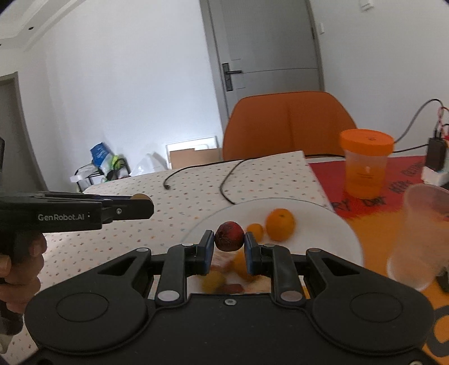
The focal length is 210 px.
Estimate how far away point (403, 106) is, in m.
0.568
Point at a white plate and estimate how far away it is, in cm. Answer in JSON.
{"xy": [320, 228], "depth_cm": 23.7}
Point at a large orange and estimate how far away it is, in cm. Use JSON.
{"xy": [279, 223], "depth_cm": 24.5}
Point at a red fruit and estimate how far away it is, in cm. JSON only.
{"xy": [229, 235], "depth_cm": 12.4}
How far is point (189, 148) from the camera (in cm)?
170.8
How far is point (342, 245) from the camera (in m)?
0.200
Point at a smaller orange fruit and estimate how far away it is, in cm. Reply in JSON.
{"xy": [239, 264], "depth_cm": 20.4}
